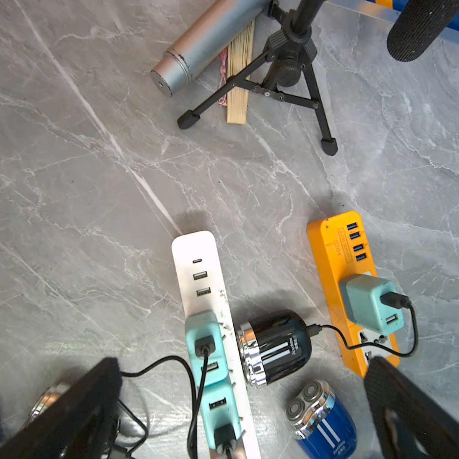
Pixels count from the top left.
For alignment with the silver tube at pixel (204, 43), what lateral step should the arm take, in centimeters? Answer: Probably 3.8 cm left.
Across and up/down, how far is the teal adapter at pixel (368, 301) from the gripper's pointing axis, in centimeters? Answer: The alignment correction needed for the teal adapter at pixel (368, 301) in the end effector's frame is 10.6 cm right and 6.6 cm down.
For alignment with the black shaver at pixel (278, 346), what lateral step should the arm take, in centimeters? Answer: Probably 3.1 cm right.
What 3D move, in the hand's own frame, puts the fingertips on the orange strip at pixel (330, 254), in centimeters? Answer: Move the gripper 8.7 cm right, 5.4 cm down and 15.8 cm forward.
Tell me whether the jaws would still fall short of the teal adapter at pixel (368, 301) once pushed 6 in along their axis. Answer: nope
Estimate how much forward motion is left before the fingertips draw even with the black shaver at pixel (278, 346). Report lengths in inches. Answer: 4.1 in from the fingertips.
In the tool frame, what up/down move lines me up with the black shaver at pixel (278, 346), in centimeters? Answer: The gripper's vertical error to the black shaver at pixel (278, 346), expressed in its own frame, is 11.4 cm down.
